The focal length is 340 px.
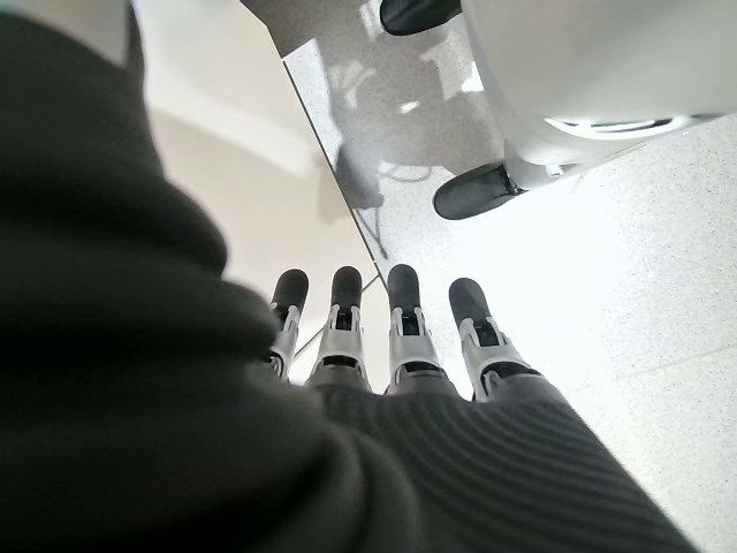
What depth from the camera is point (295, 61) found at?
0.573 meters

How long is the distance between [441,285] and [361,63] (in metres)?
0.382

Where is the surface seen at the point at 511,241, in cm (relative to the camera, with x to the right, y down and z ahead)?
(27.2, -5.9, 53.7)

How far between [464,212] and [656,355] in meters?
0.362

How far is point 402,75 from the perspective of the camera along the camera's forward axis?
53.3cm

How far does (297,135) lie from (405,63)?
0.736ft

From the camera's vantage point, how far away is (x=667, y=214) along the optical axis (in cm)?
46.9

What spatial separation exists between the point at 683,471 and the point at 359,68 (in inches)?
32.52

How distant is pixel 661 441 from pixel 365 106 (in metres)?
0.714

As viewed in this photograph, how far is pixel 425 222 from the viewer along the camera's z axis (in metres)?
0.567

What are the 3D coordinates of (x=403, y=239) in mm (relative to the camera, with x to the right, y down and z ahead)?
(110, -68, 582)

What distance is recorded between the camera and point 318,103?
0.577 metres

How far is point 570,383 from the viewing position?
55.7cm

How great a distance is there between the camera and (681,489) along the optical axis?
0.532m

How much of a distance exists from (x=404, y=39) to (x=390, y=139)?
0.144 metres

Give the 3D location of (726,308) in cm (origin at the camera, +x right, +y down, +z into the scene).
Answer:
(54.7, 4.2, 46.8)

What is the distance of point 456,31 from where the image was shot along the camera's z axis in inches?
19.69

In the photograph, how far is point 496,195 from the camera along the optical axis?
19.32 inches
